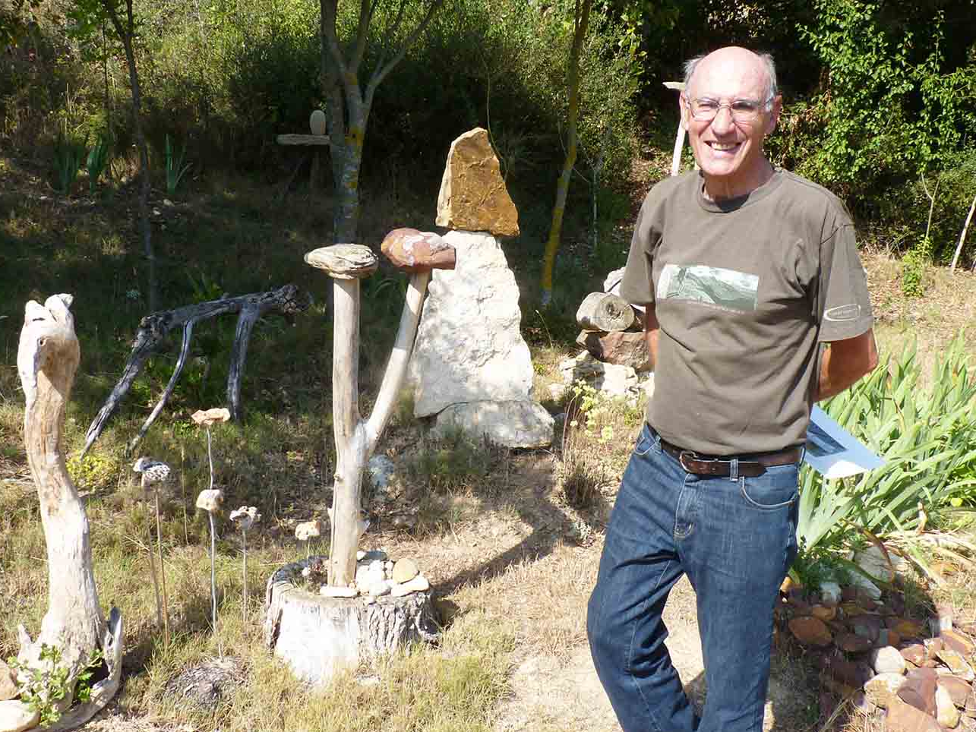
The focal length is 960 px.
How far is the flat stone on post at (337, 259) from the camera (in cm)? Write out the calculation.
Edges: (304, 260), (377, 260)
Physical span ≈ 24.4 cm
Span in pixels = 377 − 304 = 73 px
Distance from the camera = focal length × physical span ÷ span in pixels = 960 × 24.4 ÷ 73 = 320.9 cm
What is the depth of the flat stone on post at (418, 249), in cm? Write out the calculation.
Edges: (380, 249), (455, 249)
Physical span ≈ 25.8 cm
Span in pixels = 455 − 380 = 75 px
Distance from the camera = focal length × physical span ÷ span in pixels = 960 × 25.8 ÷ 75 = 330.2 cm
